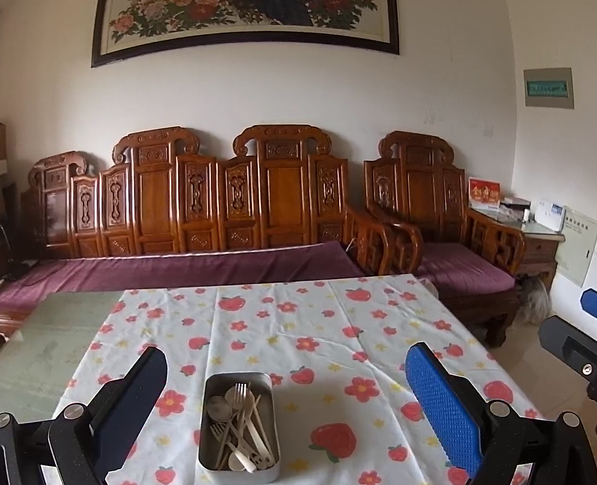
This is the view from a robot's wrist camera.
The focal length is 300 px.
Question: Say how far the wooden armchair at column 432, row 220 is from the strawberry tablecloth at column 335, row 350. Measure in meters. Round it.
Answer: 1.3 m

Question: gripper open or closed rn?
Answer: Open

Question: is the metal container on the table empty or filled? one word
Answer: Filled

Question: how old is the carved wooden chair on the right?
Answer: Can't tell from the photo.

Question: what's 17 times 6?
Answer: 17 times 6 is 102.

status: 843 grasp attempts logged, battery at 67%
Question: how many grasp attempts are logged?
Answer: 843 grasp attempts are logged.

